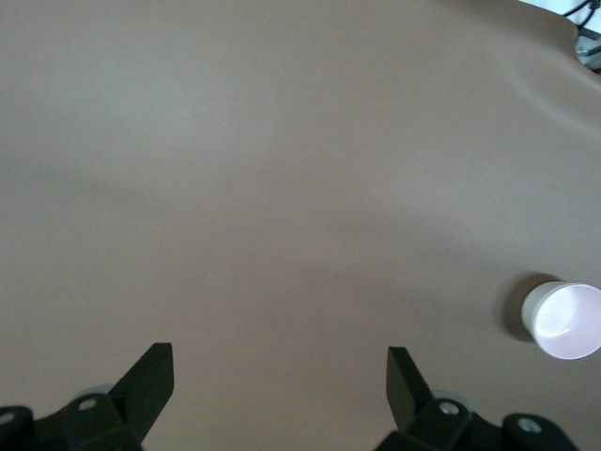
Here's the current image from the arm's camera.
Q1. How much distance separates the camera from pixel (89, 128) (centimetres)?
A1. 53.3 centimetres

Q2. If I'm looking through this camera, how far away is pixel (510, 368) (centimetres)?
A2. 60.5 centimetres

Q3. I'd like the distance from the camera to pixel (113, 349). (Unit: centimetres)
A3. 58.8 centimetres

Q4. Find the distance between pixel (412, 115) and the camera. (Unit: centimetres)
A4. 53.9 centimetres

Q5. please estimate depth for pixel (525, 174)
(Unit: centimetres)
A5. 55.7 centimetres

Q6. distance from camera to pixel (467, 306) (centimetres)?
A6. 58.8 centimetres

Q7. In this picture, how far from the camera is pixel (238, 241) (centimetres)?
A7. 56.5 centimetres

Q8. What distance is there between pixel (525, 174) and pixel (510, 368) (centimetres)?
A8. 32.2 centimetres

